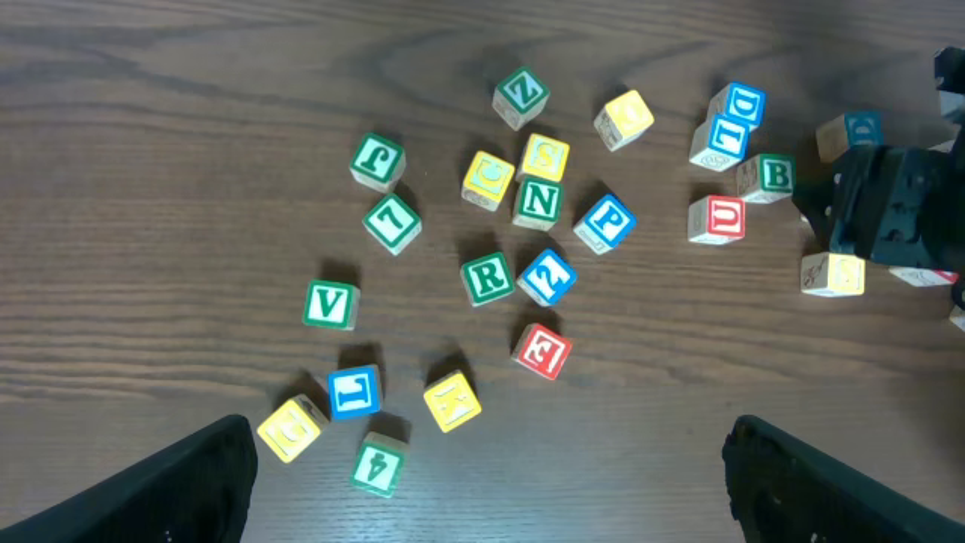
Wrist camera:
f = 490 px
Would a robot be mistaken if it reported that the yellow cube at (450, 397) appears right of the yellow-faced cube at (293, 427) in the camera image? No
If the aim is to nudge the yellow-faced cube at (293, 427) so it ends up nearer the yellow cube at (450, 397), should the gripper contact the yellow-faced cube at (293, 427) on its right or left side from the camera's perspective? Left
